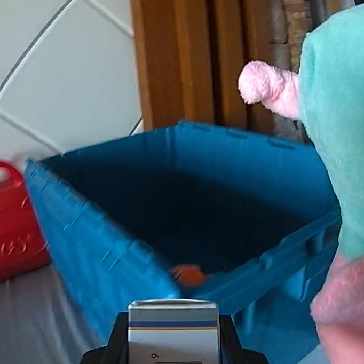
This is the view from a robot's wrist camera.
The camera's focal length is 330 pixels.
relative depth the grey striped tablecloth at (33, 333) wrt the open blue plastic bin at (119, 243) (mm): 278
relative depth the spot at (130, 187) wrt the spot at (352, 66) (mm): 694
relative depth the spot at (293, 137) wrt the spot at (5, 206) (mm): 535
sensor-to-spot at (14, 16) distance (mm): 736
